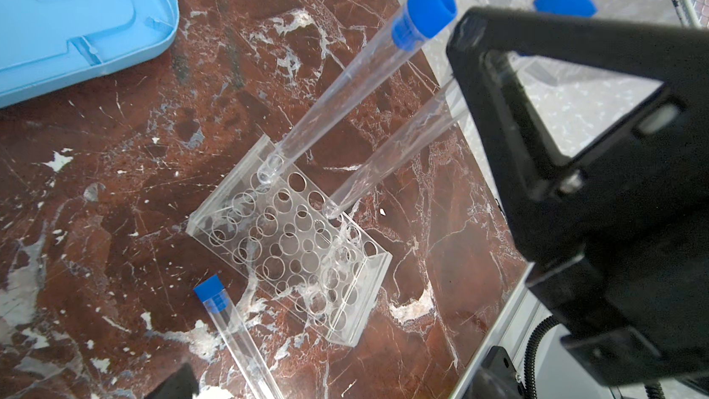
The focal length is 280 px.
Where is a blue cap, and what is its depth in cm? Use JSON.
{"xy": [429, 12], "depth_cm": 9.3}
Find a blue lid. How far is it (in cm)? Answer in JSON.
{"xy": [26, 33], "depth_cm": 16.4}
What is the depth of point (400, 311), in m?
0.27
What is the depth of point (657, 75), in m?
0.07
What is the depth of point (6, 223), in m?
0.15
